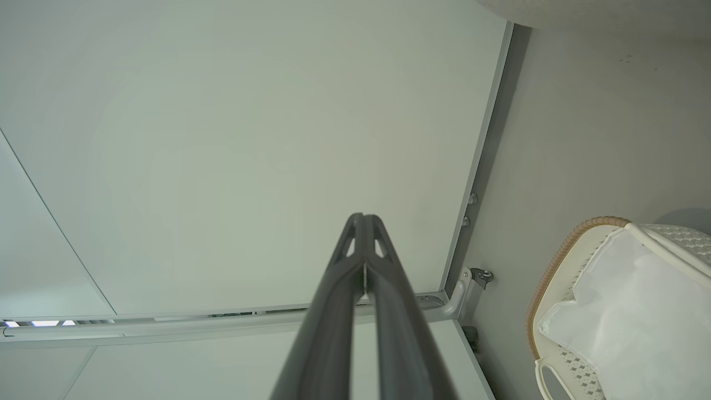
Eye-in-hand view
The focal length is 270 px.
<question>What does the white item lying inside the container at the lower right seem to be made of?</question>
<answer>Thin plastic or fabric</answer>
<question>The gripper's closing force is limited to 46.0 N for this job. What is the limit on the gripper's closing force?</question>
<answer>The closing force is limited to 46.0 N.</answer>
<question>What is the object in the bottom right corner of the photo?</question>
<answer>It is a pale basket with a tan rim and a white liner or bag in it.</answer>
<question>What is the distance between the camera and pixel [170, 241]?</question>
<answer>0.766 meters</answer>
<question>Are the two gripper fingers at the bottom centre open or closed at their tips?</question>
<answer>Their tips are closed, or very nearly touching.</answer>
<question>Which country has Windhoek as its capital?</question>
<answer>Windhoek is the capital of Namibia.</answer>
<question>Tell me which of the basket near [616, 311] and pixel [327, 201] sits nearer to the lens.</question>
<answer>the basket near [616, 311]</answer>
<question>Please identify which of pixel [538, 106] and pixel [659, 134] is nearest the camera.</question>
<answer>pixel [659, 134]</answer>
